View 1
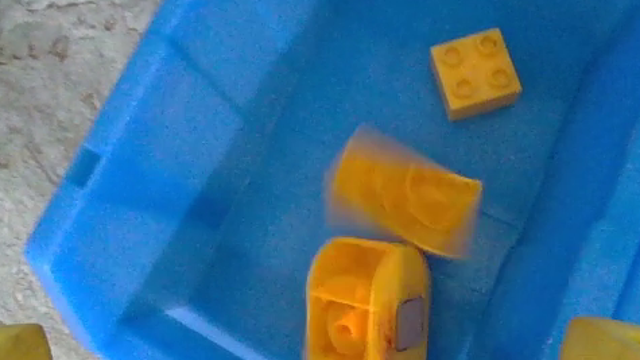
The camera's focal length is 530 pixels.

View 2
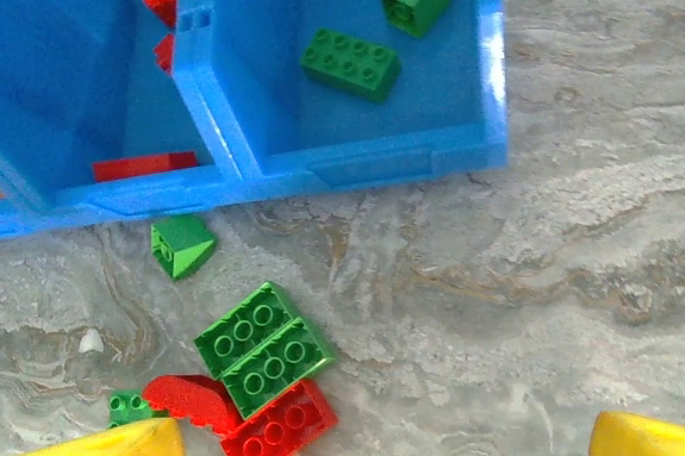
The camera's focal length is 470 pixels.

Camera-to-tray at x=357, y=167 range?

27.2 cm

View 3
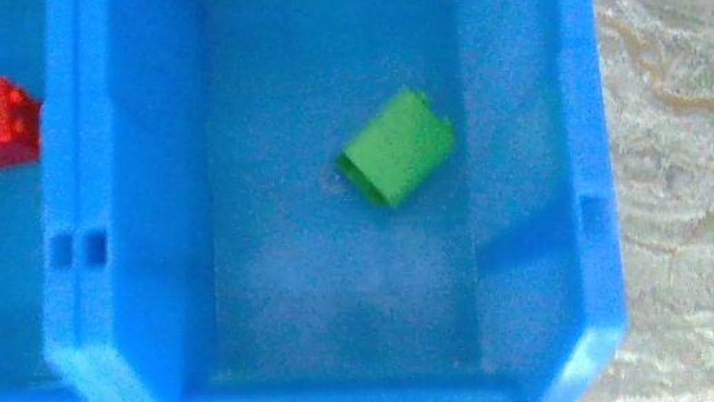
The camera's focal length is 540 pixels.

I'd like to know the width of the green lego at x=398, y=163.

4.7 cm

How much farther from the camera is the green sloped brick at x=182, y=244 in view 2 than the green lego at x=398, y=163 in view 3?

7.5 cm

